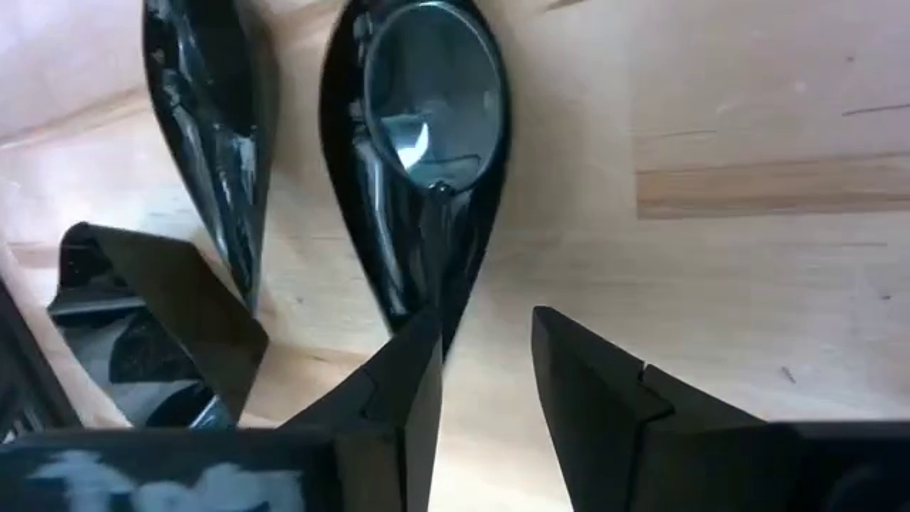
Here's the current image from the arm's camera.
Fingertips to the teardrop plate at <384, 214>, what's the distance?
about 41 mm

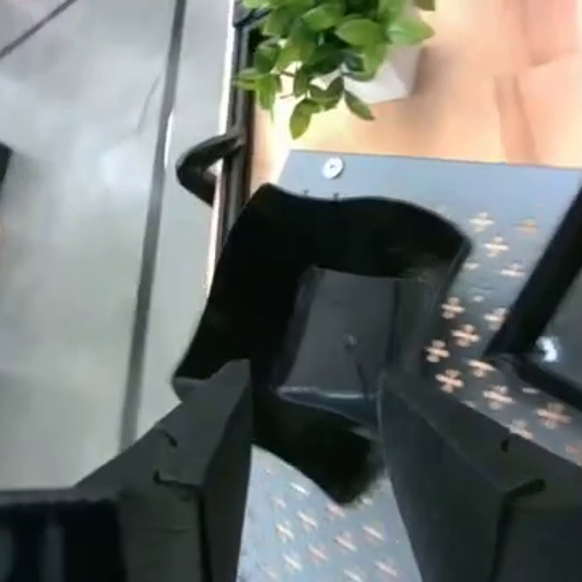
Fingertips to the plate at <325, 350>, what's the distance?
about 90 mm

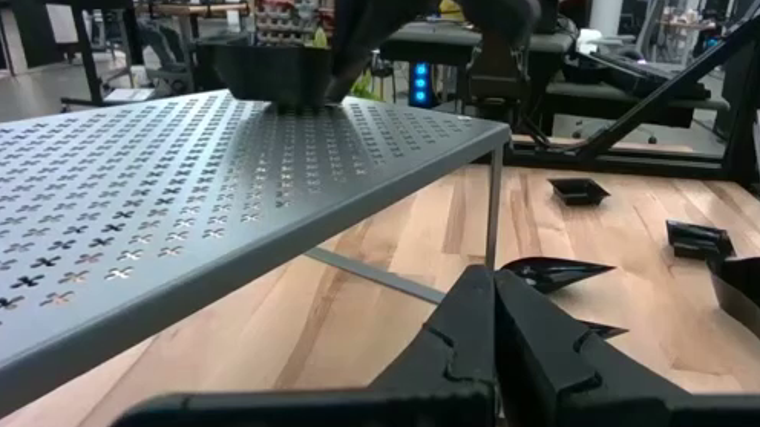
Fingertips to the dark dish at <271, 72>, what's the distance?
about 277 mm

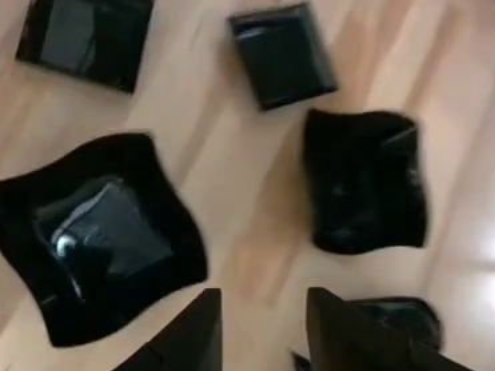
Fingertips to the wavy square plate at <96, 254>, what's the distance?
about 129 mm

